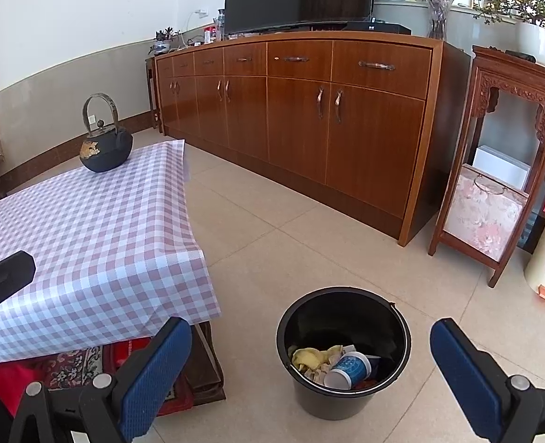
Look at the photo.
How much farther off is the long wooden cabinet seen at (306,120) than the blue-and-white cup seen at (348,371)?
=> 69.7 centimeters
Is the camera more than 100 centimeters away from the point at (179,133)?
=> yes
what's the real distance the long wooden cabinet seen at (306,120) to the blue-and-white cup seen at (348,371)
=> 99.2 centimeters
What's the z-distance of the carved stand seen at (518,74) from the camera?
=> 49.0 centimeters
